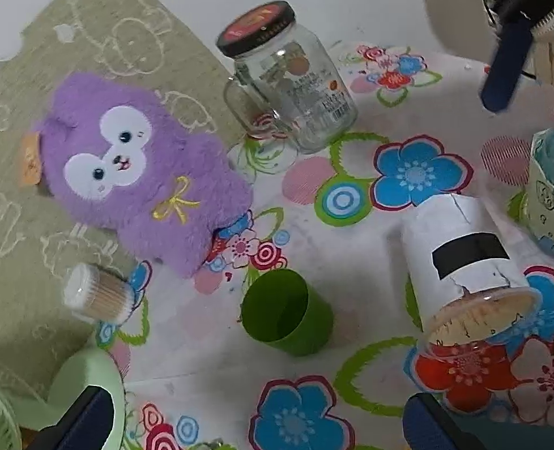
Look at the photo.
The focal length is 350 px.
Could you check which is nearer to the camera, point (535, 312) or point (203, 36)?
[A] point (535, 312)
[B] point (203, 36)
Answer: A
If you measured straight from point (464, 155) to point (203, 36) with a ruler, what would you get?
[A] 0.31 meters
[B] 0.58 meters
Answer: A
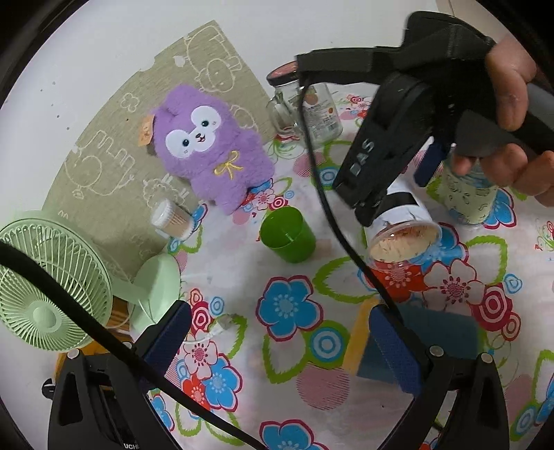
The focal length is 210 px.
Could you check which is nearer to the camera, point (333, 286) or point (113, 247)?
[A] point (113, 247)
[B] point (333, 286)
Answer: B
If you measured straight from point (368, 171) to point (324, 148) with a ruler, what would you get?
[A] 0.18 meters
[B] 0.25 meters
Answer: B
